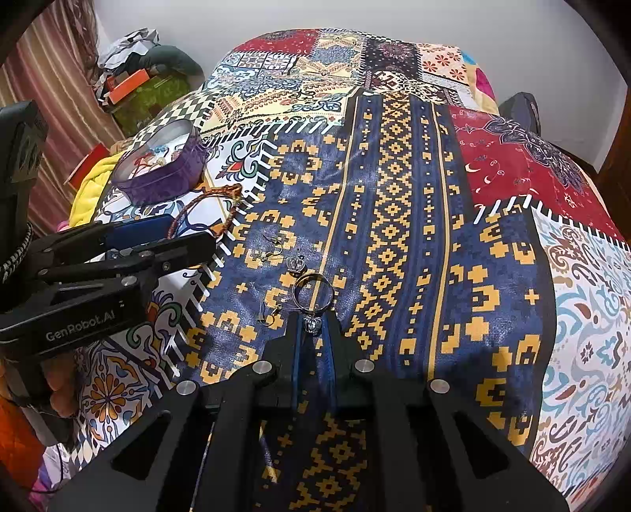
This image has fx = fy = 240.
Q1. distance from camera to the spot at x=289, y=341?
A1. 3.7 in.

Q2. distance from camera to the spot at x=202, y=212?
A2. 6.6 in.

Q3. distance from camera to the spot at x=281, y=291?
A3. 5.2 in.

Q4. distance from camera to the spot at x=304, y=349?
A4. 4.3 in.

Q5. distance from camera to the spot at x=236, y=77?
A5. 17.9 in.

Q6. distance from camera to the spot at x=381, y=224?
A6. 5.6 in.

